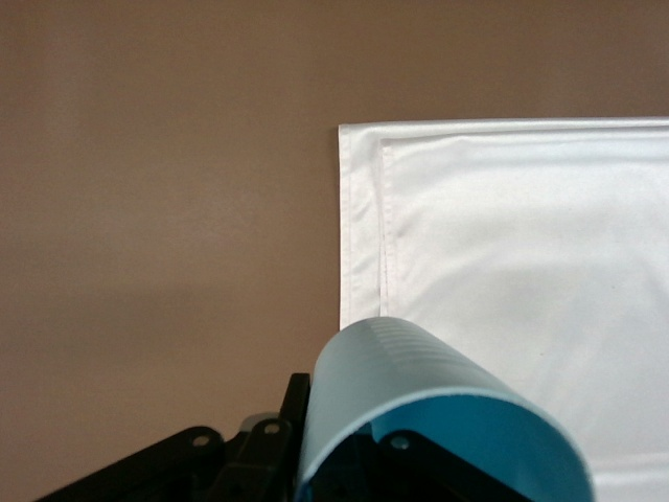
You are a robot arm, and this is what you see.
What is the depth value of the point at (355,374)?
About 136mm
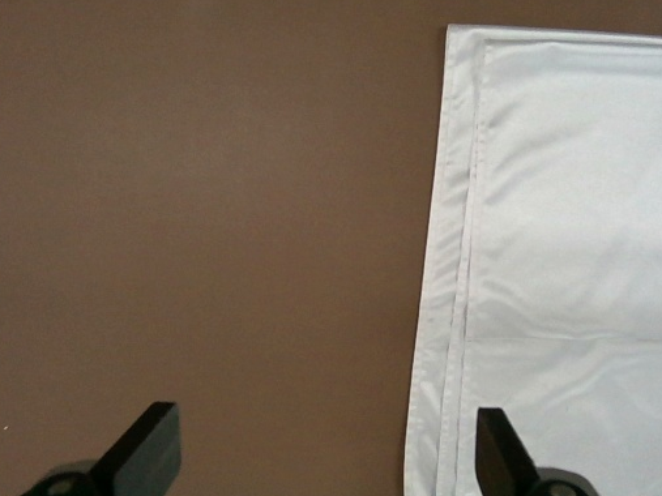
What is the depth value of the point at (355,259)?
About 622mm
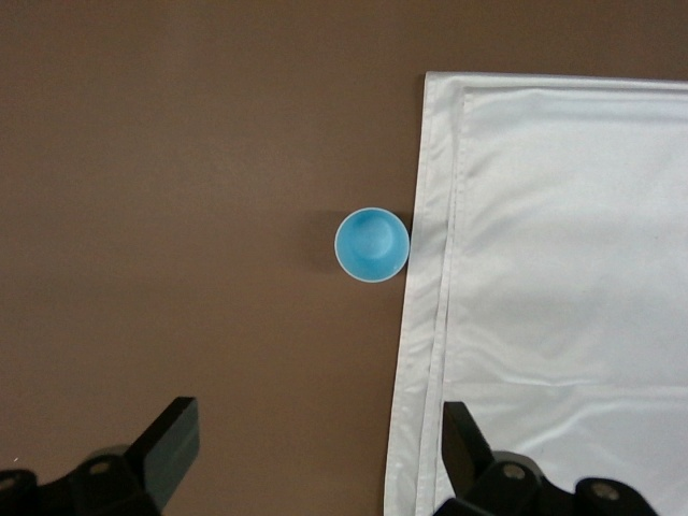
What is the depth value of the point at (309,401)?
About 544mm
